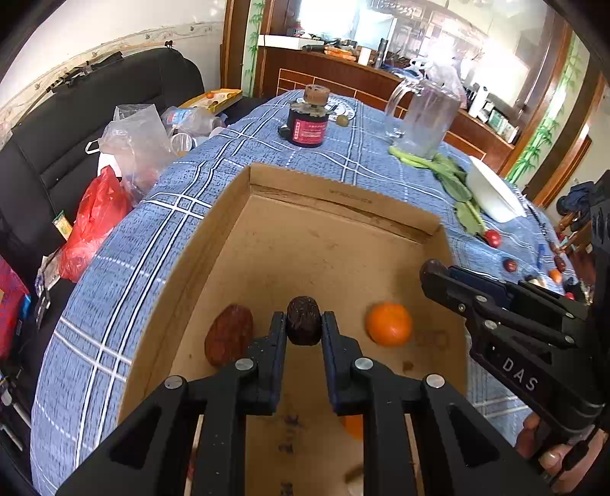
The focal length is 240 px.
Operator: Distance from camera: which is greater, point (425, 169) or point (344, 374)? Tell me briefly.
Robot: Of the two, point (425, 169) and point (344, 374), the farther is point (425, 169).
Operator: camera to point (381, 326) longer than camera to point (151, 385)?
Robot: Yes.
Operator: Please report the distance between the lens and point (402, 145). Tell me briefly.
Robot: The estimated depth of point (402, 145) from the camera is 348 mm.
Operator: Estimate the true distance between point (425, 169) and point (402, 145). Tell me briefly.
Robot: The distance separating point (425, 169) and point (402, 145) is roughly 58 mm.
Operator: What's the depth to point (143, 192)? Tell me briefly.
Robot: Point (143, 192) is at a depth of 482 mm.
